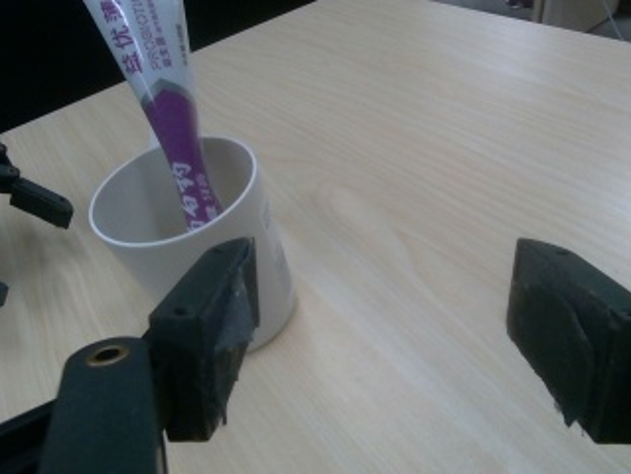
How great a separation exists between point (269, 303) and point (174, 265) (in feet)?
0.195

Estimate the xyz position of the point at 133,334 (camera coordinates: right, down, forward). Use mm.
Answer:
(-110, 59, 267)

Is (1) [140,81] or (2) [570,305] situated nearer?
(2) [570,305]

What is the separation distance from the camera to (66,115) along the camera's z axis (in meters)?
0.505

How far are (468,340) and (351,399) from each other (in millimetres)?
68

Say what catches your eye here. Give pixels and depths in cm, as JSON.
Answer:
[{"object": "cup", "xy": [184, 245], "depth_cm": 17.6}, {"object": "tube", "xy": [164, 101], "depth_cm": 18.4}]

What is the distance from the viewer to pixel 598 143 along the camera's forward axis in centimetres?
31.0

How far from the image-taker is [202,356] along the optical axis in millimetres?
69

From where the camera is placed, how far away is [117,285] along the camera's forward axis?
0.983 feet

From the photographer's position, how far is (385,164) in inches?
13.28

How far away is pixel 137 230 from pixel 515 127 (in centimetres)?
29.3

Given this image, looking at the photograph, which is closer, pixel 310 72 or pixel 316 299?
pixel 316 299

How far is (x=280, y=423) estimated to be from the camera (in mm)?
211

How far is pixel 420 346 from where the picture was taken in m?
0.224

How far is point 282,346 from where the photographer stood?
24.1 cm

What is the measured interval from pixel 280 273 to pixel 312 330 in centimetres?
4.2

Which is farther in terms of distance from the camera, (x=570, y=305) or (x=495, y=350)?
(x=495, y=350)

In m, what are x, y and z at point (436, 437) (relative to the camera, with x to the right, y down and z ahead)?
(0.055, 0.091, 0.192)
